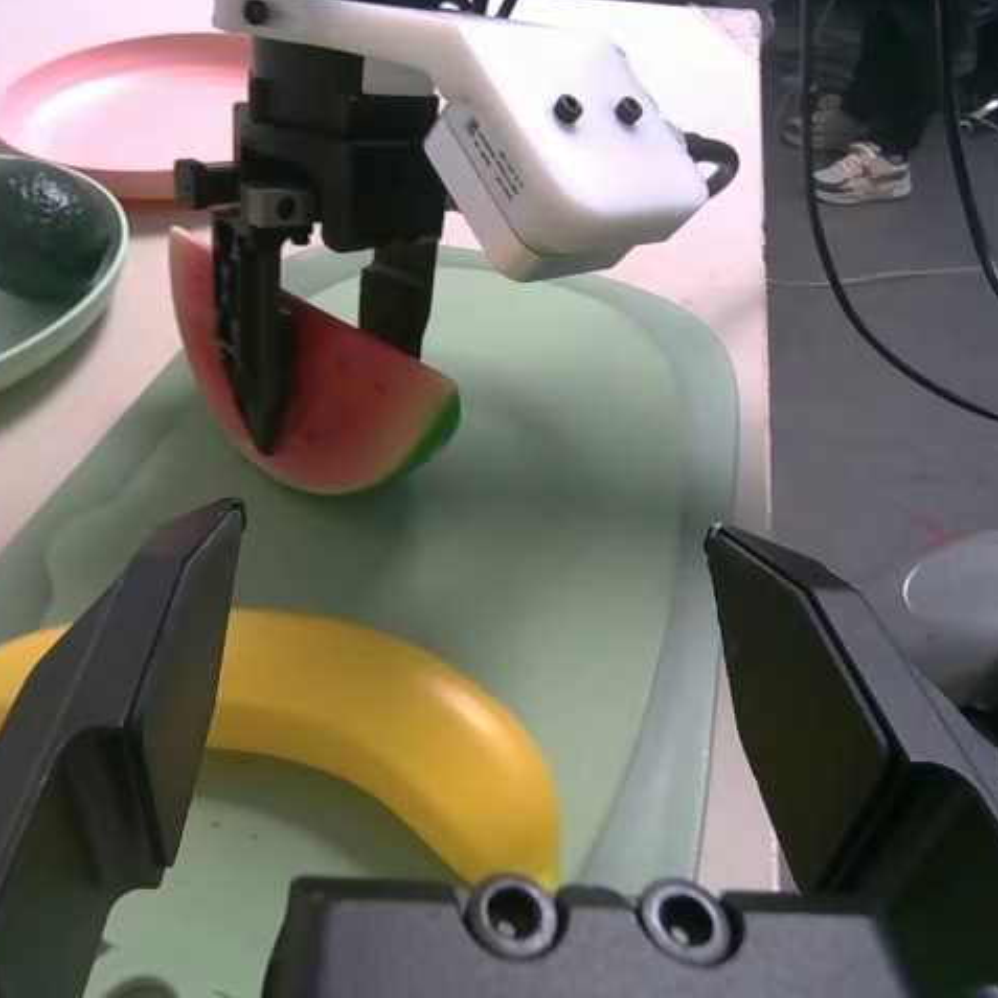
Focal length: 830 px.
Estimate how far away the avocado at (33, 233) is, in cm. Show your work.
Physical size: about 5.5 cm
Opposite edges: (9, 294), (60, 168)
Size in the image = sqrt((60 - 9)^2 + (294 - 168)^2) = 136 px
Distance = focal length * physical size / size in the image = 830 * 5.5 / 136 = 33.6 cm
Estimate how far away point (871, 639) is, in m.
0.092
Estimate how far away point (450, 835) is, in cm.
18.1
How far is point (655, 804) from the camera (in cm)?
21.0
